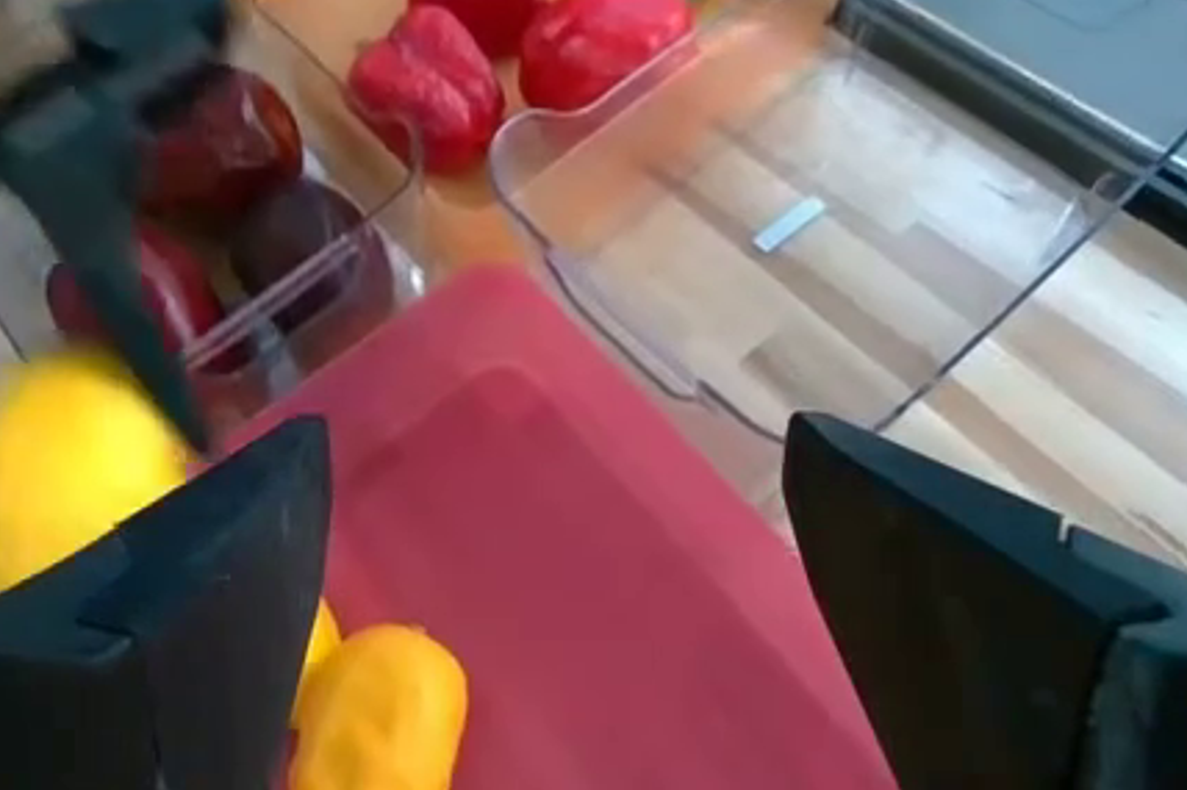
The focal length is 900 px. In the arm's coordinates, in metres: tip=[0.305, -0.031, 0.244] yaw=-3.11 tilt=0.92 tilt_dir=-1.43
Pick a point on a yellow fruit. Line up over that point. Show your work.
Yellow fruit: at (81, 453)
Going straight down, the gripper lands at: (623, 720)
Error right in the picture ≈ -0.105 m
Error up in the picture ≈ 0.029 m
Picture right, in the arm's axes = (cos(yaw), sin(yaw)) = (cos(-3.11), sin(-3.11)) = (-1.000, -0.032)
Picture up, in the arm's axes = (-sin(yaw), cos(yaw)) = (0.032, -1.000)
Move = error right × picture right + error up × picture up = -0.105 × (-1.000, -0.032) + 0.029 × (0.032, -1.000) = (0.106, -0.026) m
Target = tip + move = (0.305, -0.031) + (0.106, -0.026) = (0.411, -0.057) m
Length of the move = √(0.106² + (-0.026)²) = 0.109 m
Lined up to begin with (within 0.02 m)? 0.109 ≥ 0.02, so no
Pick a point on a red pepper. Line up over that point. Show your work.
Red pepper: at (614, 20)
Going straight down, the gripper lands at: (623, 720)
Error right in the picture ≈ 0.018 m
Error up in the picture ≈ 0.282 m
Picture right, in the arm's axes = (cos(yaw), sin(yaw)) = (cos(-3.11), sin(-3.11)) = (-1.000, -0.032)
Picture up, in the arm's axes = (-sin(yaw), cos(yaw)) = (0.032, -1.000)
Move = error right × picture right + error up × picture up = 0.018 × (-1.000, -0.032) + 0.282 × (0.032, -1.000) = (-0.009, -0.283) m
Target = tip + move = (0.305, -0.031) + (-0.009, -0.283) = (0.296, -0.314) m
Length of the move = √((-0.009)² + (-0.283)²) = 0.283 m
Lined up to begin with (within 0.02 m)? 0.283 ≥ 0.02, so no
